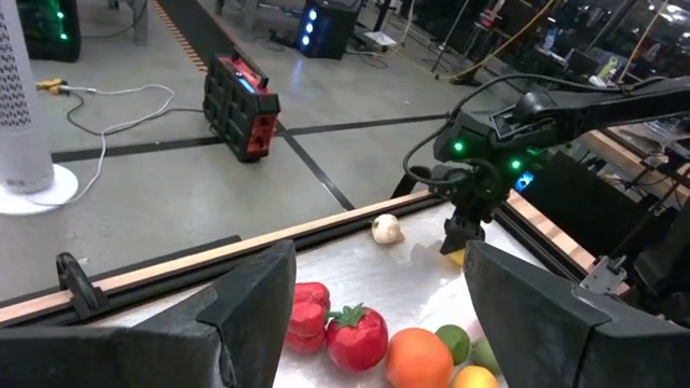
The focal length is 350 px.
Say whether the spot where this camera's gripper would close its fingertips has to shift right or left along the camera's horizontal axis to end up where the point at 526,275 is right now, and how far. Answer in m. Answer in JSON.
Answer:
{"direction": "right", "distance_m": 0.030}

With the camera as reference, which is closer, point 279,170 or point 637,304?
point 637,304

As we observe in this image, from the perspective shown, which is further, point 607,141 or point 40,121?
point 607,141

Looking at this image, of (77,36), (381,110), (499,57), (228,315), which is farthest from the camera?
(499,57)

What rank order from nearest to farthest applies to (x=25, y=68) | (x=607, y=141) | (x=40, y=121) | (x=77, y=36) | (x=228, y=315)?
(x=228, y=315) < (x=25, y=68) < (x=40, y=121) < (x=607, y=141) < (x=77, y=36)

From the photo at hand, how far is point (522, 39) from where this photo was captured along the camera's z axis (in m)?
4.499

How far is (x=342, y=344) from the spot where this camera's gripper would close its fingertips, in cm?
30.2

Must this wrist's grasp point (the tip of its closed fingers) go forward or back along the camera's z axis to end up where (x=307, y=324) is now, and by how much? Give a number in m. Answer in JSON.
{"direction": "forward", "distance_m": 0.262}

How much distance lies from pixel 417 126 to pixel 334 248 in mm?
2995

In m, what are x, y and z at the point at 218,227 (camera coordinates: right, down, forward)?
(-0.607, 0.141, 1.625)

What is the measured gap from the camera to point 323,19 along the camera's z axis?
11.408ft

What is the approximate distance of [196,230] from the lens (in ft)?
5.181

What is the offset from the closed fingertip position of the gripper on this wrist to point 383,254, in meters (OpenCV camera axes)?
(0.047, 0.074, 0.462)

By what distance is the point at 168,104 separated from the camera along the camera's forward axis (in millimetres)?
2204

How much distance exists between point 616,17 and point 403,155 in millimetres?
3058

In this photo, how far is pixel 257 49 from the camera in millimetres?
3386

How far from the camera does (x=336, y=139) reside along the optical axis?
2631 mm

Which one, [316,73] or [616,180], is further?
[316,73]

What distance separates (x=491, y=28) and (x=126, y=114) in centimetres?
446.0

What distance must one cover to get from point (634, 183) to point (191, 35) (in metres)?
3.403

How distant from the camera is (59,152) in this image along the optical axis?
1626 mm

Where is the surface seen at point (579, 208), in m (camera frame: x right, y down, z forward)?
(1.136, 0.053, 1.704)

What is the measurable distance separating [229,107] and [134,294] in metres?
1.772

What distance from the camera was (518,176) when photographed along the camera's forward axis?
19.41 inches

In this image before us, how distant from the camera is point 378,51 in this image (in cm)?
476.8

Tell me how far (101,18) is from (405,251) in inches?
129.58

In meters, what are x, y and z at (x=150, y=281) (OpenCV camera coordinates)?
(-0.222, 0.094, 0.388)
